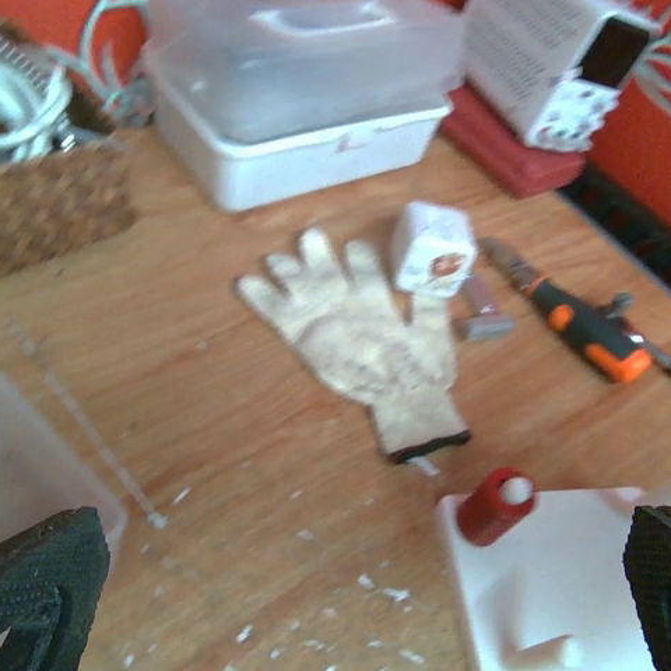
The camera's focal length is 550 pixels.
What's the short red post's width, in cm? Digits only. Answer: 2.8
How far is the white glove from me, looking through this camera, in cm? Digits only. Answer: 42.3
What's the spatial distance between the short red post at (495, 506) and the white plate at (573, 587), in cm? Digits only. Answer: 9.1
